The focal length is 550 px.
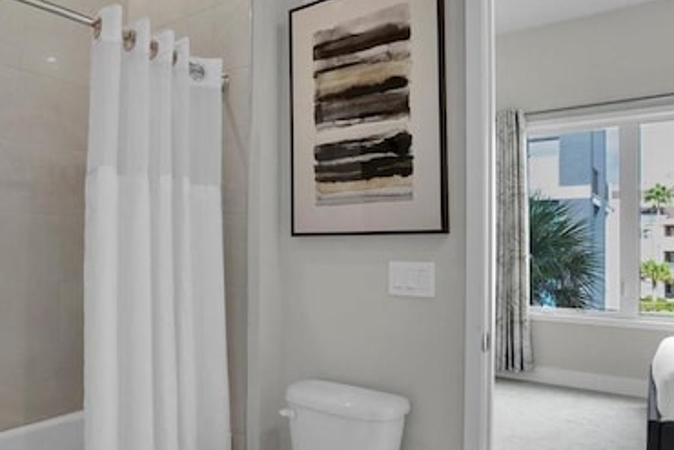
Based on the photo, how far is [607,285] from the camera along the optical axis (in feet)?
15.7

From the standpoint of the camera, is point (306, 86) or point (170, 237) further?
point (306, 86)

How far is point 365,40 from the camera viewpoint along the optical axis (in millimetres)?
1984

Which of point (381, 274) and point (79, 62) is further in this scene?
point (79, 62)

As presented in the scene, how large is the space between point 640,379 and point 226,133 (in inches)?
152

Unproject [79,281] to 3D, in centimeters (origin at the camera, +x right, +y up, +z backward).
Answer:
(-112, -24, -227)

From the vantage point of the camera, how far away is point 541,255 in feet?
16.6

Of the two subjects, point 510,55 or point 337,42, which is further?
point 510,55

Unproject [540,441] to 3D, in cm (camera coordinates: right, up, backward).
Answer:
(119, -129, -338)

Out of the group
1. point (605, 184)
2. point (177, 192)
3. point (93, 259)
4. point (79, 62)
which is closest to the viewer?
point (93, 259)

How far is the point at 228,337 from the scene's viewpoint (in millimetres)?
2121

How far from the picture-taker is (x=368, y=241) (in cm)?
198

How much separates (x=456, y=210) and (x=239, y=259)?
831 millimetres

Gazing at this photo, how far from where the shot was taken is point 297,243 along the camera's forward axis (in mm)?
2131

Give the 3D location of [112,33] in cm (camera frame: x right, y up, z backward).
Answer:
(-68, 58, -163)

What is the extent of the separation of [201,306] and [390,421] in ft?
2.46

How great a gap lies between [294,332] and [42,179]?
3.94ft

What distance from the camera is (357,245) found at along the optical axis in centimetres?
200

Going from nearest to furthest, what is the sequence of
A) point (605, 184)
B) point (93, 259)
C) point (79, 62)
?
point (93, 259), point (79, 62), point (605, 184)

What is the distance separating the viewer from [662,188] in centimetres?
462

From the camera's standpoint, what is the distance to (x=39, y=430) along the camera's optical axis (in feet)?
6.64

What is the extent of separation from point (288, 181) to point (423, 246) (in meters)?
0.60

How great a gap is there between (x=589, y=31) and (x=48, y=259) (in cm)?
434
